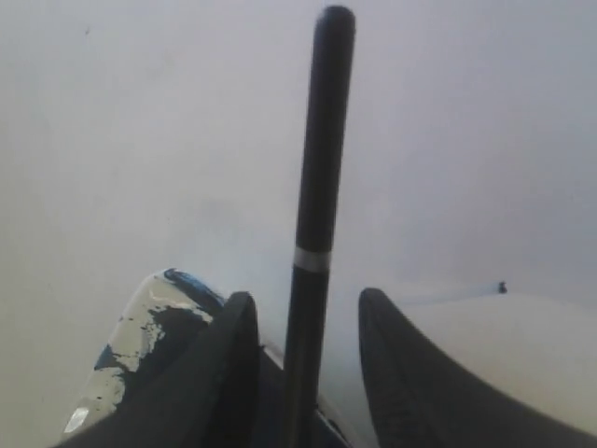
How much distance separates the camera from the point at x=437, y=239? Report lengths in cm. Seen from the camera, the point at x=437, y=239 lies at a depth of 12.7 cm.
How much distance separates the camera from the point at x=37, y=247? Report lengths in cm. Seen from the camera, the point at x=37, y=247 lies at a depth of 31.6 cm.
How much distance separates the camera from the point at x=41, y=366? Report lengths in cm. Seen from the camera, the point at x=41, y=366 lies at a depth of 36.0 cm.
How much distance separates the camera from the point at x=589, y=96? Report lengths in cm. Seen from the camera, the point at x=589, y=96 lies at a depth of 9.9 cm.
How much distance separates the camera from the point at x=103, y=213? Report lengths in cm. Seen from the camera, the point at x=103, y=213 lies at a depth of 24.7 cm.
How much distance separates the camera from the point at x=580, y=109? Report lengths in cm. Seen from the camera, the point at x=580, y=109 lies at a depth of 10.0 cm.
